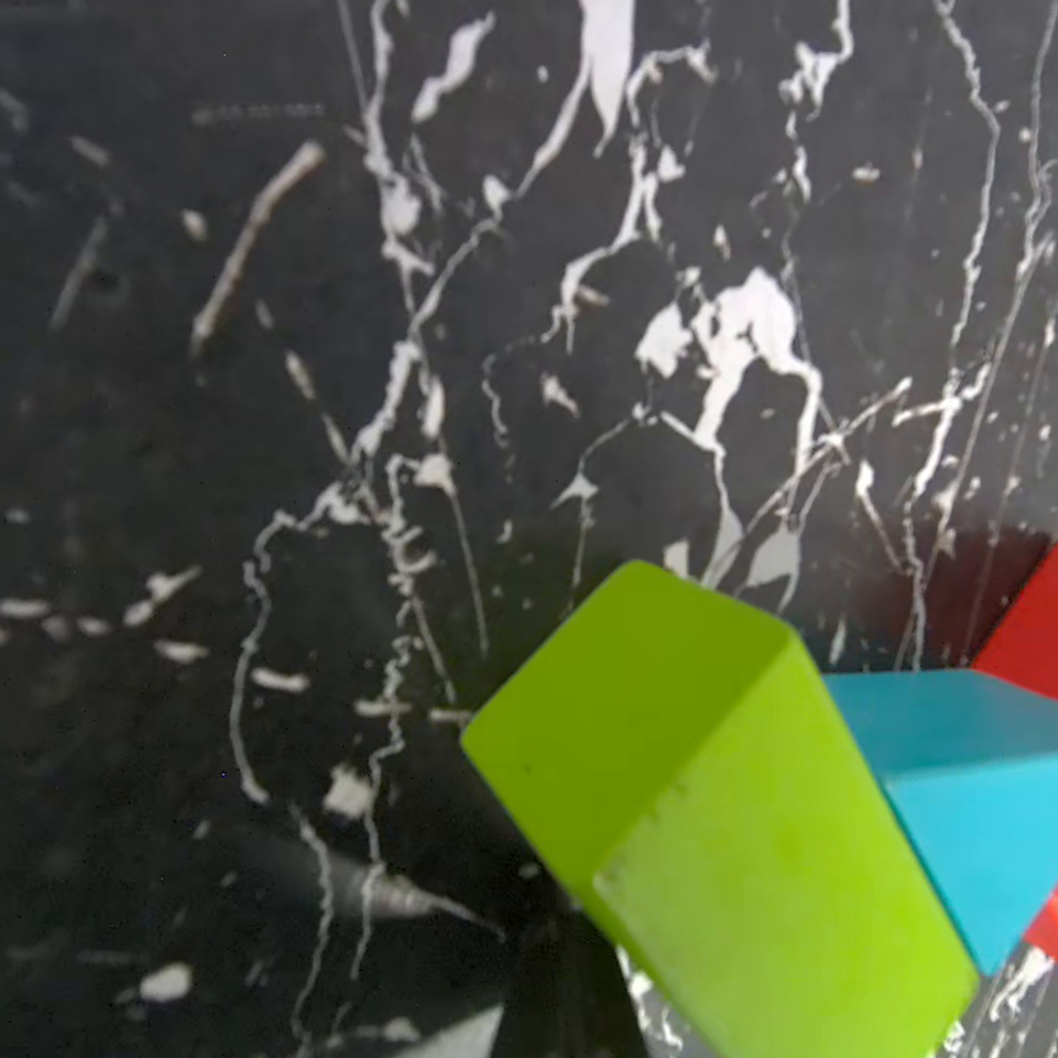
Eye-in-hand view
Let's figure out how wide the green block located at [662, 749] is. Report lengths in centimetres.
2.8cm
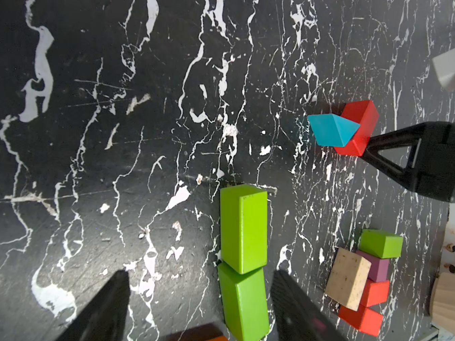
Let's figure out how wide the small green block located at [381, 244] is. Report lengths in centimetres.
3.4cm
